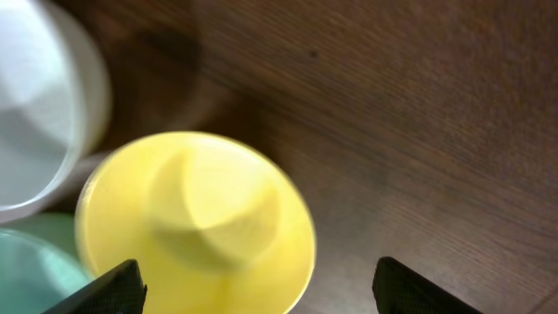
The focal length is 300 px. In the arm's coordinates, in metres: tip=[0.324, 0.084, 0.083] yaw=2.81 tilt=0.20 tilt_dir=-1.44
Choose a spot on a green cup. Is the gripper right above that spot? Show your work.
Green cup: at (24, 269)
Spot straight below the gripper: (274, 183)
Gap right in the picture ≈ -0.182 m
Gap up in the picture ≈ -0.074 m
Picture right, in the arm's axes = (cos(yaw), sin(yaw)) = (cos(2.81), sin(2.81)) = (-0.946, 0.326)
Picture up, in the arm's axes = (-sin(yaw), cos(yaw)) = (-0.326, -0.946)
Move = gap right · picture right + gap up · picture up = -0.182 · (-0.946, 0.326) + (-0.074) · (-0.326, -0.946) = (0.196, 0.011) m
Goal = tip + move = (0.324, 0.084) + (0.196, 0.011) = (0.520, 0.095) m
Length of the move = √(0.196² + 0.011²) = 0.196 m
Lined up (within 0.02 m)? 0.196 ≥ 0.02, so no
